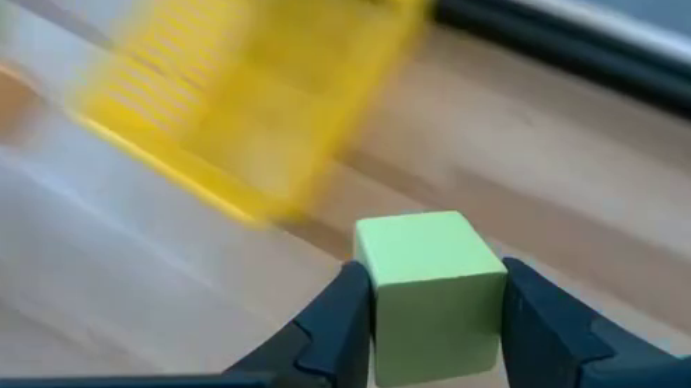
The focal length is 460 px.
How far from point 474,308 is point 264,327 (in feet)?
0.523

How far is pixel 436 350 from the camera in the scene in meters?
0.099

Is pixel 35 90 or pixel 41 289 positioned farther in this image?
pixel 35 90

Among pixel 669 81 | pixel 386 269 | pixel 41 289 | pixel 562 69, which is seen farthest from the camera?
pixel 41 289

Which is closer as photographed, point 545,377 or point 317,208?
point 545,377

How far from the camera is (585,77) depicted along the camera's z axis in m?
0.233

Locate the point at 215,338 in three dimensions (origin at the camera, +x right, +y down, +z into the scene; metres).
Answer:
(-0.066, 0.073, 0.237)

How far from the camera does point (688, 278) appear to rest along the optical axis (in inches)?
7.81

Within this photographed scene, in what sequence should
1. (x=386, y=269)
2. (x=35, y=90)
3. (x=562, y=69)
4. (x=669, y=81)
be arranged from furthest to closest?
(x=35, y=90)
(x=562, y=69)
(x=669, y=81)
(x=386, y=269)

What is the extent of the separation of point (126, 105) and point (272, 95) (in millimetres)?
73

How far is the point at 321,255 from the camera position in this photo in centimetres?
23.7

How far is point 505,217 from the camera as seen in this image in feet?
0.734

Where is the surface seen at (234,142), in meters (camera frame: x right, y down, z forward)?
(-0.060, -0.029, 0.260)

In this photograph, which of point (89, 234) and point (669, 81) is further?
point (89, 234)

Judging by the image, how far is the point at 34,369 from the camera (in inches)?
9.90

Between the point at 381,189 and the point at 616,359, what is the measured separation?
18.4cm

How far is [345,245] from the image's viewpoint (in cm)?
23.6

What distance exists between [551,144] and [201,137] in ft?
0.627

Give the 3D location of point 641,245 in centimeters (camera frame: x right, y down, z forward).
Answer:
(14.3, 2.5, 20.7)

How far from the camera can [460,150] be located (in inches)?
9.38

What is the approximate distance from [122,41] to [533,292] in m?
0.219

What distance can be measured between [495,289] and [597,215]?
15.4 centimetres

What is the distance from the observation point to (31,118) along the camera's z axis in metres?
0.299
